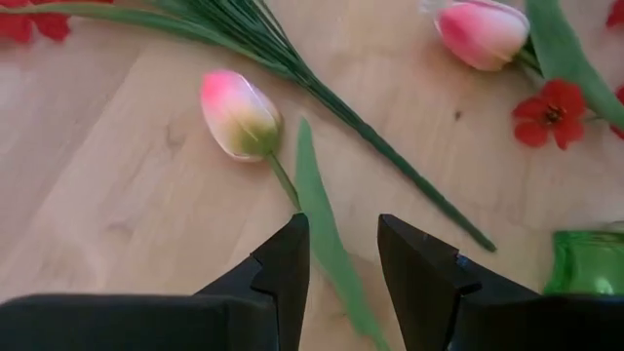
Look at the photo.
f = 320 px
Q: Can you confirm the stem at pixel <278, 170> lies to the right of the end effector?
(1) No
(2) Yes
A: (1) No
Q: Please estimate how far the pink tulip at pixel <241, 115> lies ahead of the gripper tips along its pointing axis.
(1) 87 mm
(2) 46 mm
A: (2) 46 mm
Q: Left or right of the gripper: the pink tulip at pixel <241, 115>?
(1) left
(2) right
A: (1) left
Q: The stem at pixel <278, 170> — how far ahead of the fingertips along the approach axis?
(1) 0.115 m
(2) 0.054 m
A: (2) 0.054 m
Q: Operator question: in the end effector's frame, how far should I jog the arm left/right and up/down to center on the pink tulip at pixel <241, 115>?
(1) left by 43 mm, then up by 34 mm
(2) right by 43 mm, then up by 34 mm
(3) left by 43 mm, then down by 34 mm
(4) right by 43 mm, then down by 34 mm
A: (1) left by 43 mm, then up by 34 mm
